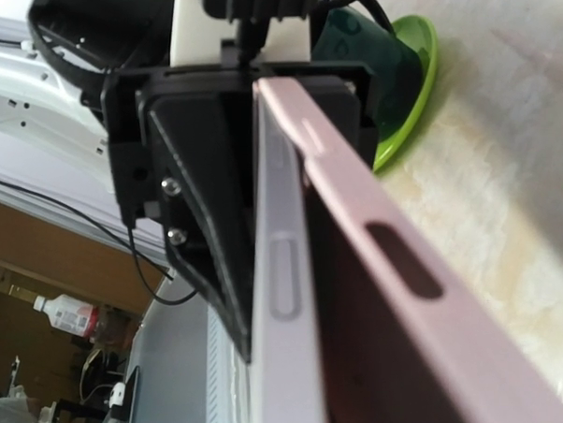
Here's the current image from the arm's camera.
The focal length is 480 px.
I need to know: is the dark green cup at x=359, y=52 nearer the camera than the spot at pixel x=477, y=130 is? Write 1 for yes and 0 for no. 0
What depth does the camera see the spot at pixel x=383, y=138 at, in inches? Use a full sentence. The spot at pixel x=383, y=138 appears at a camera distance of 13.6 in.
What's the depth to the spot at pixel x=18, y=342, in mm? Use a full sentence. The distance from the camera to the spot at pixel x=18, y=342 is 4253 mm.
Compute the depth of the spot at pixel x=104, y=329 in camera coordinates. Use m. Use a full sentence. The z-distance from the camera to the spot at pixel x=104, y=329 is 0.992 m.
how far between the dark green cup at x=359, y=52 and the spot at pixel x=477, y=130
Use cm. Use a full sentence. The vector from the dark green cup at x=359, y=52 to the spot at pixel x=477, y=130 has a length of 9.5 cm.
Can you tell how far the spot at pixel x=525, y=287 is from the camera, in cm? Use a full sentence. From where the picture was taken, the spot at pixel x=525, y=287 is about 19.4 cm away.
